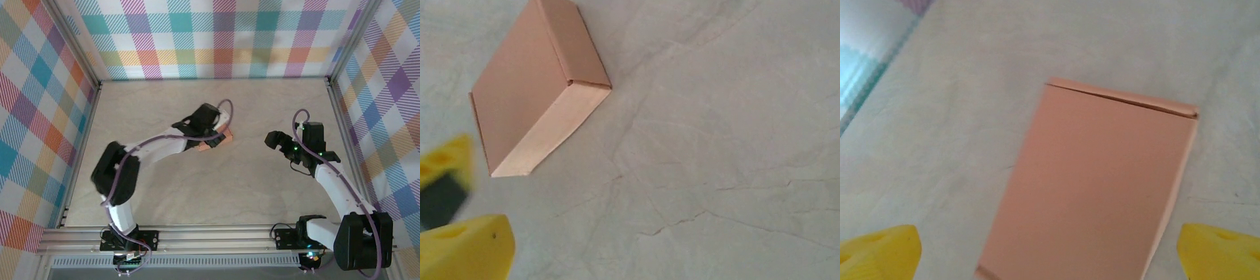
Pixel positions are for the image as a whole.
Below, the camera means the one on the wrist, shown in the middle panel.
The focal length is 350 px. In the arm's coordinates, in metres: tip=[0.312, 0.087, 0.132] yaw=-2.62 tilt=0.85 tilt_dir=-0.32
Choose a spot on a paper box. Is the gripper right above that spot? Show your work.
Paper box: at (538, 88)
Spot straight below the gripper: (818, 187)
Offset right in the picture ≈ -0.204 m
Offset up in the picture ≈ 0.071 m
Picture right, in the arm's axes = (cos(yaw), sin(yaw)) = (cos(-2.62), sin(-2.62)) = (-0.867, -0.498)
Picture up, in the arm's axes = (-sin(yaw), cos(yaw)) = (0.498, -0.867)
Move = offset right · picture right + offset up · picture up = -0.204 · (-0.867, -0.498) + 0.071 · (0.498, -0.867) = (0.212, 0.040) m
New position = tip + move = (0.312, 0.087) + (0.212, 0.040) = (0.524, 0.127) m
Length of the move = √(0.212² + 0.040²) = 0.216 m
Lined up (within 0.02 m)? 0.216 ≥ 0.02, so no
